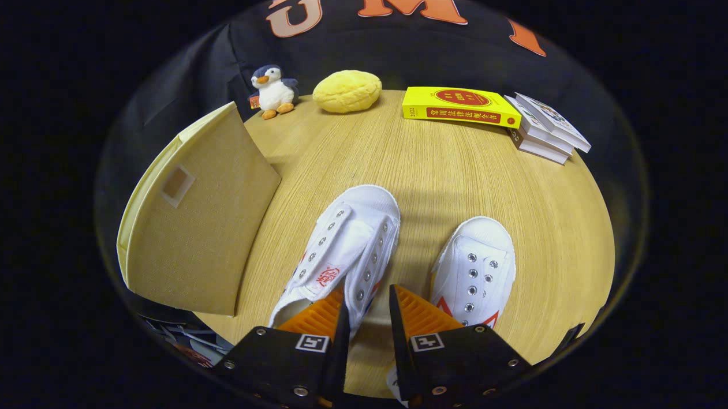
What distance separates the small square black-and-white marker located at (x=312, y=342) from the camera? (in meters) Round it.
about 0.06m
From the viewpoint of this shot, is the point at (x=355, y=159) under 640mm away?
yep
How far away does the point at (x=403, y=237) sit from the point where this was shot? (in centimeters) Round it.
about 21cm
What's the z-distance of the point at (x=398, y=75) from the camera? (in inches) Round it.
about 19in
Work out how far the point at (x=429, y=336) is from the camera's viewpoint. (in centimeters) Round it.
about 6cm
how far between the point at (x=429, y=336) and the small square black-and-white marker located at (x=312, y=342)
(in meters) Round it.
about 0.05m
